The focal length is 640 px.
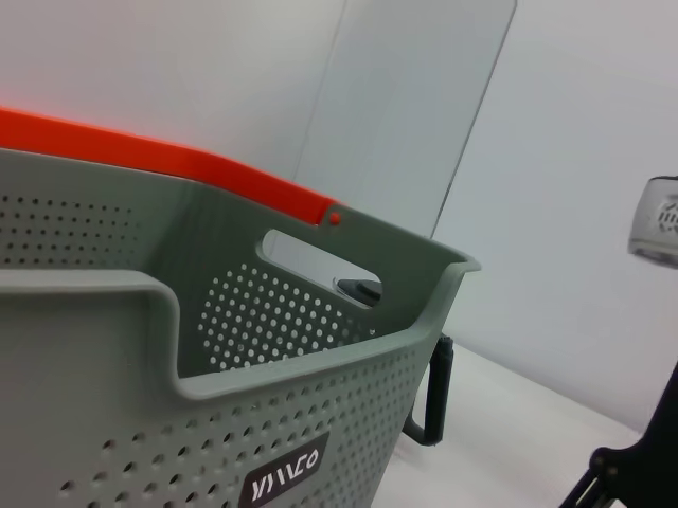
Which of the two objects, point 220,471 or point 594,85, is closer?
point 220,471

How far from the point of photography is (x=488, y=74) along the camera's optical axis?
91.9 cm

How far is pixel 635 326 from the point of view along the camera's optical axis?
2.766 ft

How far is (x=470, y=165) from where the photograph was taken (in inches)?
37.03

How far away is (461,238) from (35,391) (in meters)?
0.841

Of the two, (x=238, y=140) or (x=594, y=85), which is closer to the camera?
(x=238, y=140)

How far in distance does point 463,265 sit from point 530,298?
583 mm

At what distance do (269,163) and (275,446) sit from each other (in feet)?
1.240

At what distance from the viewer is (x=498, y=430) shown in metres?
0.676

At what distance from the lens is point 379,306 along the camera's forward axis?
44.4 cm

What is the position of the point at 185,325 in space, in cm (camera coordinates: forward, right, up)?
(51.9, -11.7, -5.5)

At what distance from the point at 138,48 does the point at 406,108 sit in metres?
0.391

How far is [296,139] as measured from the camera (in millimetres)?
613

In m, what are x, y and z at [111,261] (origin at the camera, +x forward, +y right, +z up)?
(0.475, -0.161, -0.003)

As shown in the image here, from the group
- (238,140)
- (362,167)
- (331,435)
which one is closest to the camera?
(331,435)

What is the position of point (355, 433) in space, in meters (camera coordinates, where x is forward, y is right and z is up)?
(0.320, 0.012, -0.087)

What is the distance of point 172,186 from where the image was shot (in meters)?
0.490

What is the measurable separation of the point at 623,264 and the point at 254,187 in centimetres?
56.4

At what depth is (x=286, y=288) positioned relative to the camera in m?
0.488

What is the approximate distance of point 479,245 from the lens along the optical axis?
938mm

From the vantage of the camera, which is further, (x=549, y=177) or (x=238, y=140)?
(x=549, y=177)

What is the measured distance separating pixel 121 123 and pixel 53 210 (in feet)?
0.249

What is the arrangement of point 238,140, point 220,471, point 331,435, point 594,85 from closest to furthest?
point 220,471 → point 331,435 → point 238,140 → point 594,85
